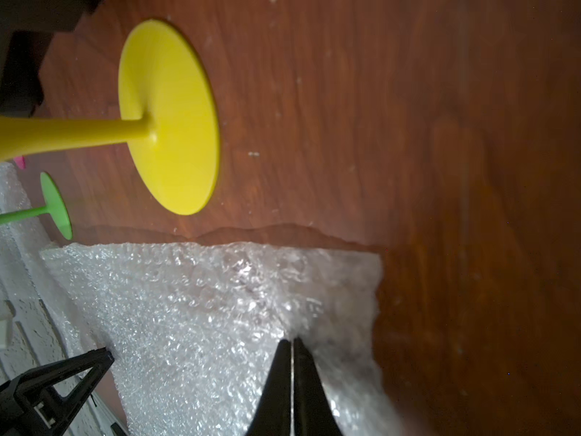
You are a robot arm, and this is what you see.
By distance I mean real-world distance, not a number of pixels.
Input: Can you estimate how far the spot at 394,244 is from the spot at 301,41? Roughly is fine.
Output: ~5 centimetres.
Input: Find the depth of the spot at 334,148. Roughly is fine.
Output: ~6 centimetres.
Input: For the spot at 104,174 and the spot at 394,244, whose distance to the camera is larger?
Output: The spot at 104,174.
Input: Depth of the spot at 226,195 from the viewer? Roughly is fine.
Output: ~10 centimetres.
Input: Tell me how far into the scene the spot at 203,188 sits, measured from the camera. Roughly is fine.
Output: ~10 centimetres.
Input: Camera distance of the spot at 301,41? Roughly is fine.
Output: ~6 centimetres.
